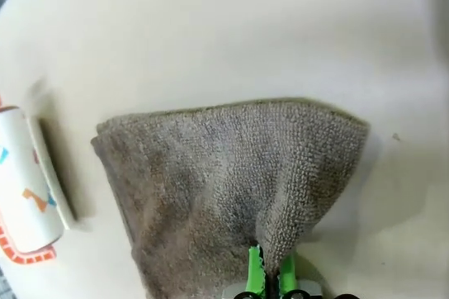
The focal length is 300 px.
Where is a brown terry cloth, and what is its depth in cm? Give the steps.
Position in the image: (215, 179)
Endpoints: (220, 106), (275, 275)
Apparent size = sqrt((275 - 220)^2 + (275 - 106)^2) = 178 px
Real size ≈ 8.1 cm
Depth = focal length * real size / apparent size = 300 * 8.1 / 178 = 13.7 cm
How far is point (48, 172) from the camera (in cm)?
22.8
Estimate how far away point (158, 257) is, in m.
0.185
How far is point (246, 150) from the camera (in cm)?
13.3
